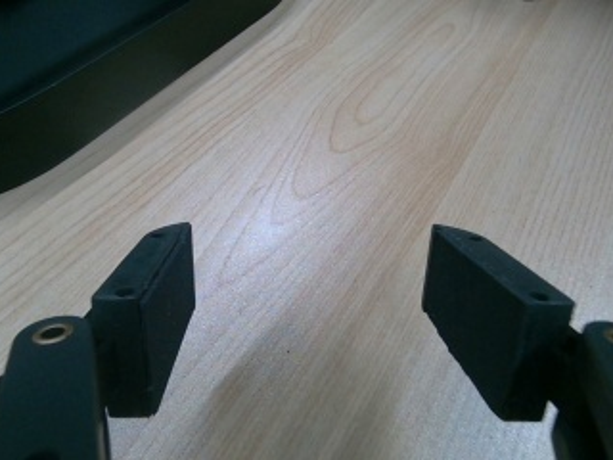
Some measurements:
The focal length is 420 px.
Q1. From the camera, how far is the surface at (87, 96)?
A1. 16.2 centimeters

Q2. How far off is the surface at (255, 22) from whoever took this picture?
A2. 23.6 centimeters

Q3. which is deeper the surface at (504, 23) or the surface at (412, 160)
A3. The surface at (504, 23)

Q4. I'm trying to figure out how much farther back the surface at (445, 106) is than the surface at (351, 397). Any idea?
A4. 7.7 centimeters

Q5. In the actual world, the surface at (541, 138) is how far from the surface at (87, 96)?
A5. 19.0 centimeters

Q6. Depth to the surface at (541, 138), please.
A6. 18.4 centimeters

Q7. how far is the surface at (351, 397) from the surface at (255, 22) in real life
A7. 20.8 centimeters

